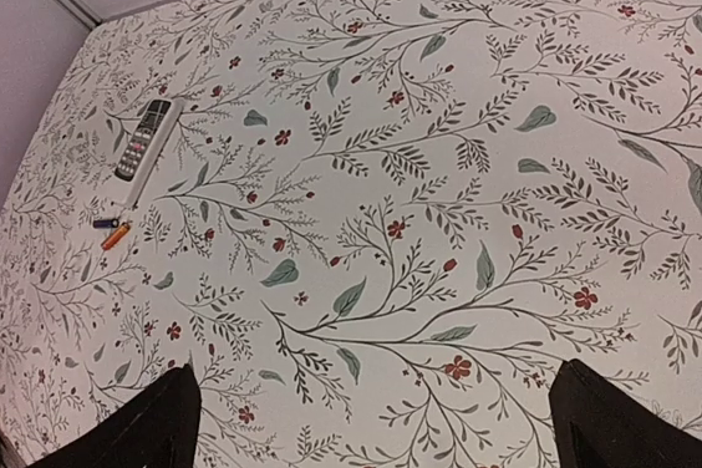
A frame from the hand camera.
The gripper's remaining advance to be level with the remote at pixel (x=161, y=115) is 37 cm.
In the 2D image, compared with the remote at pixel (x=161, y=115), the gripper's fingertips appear lower.
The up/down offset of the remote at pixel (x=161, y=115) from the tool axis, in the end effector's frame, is 3 cm down.
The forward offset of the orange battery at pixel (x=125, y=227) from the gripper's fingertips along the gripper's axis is 28 cm.
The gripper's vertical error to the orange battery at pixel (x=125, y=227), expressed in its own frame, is 13 cm down.
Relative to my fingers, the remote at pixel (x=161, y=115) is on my left.
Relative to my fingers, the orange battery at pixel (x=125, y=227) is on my left.
